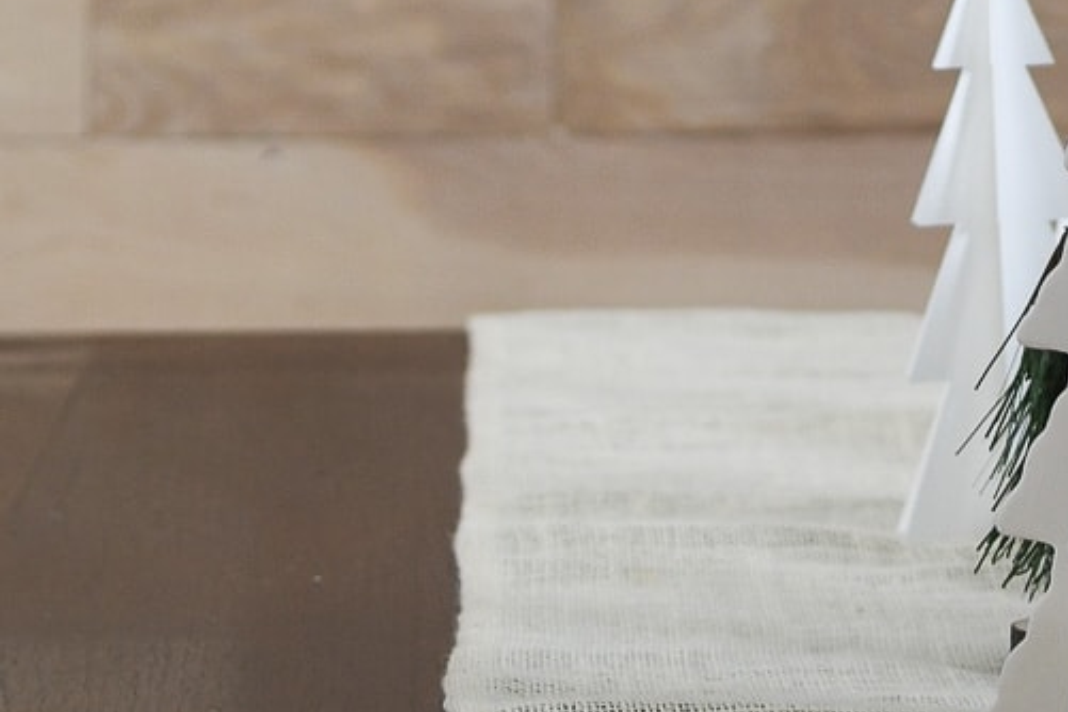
Prompt: How far back from the lens is the green pine sprig at 1015,448? Report lengths in cm. Just the number.
Response: 161

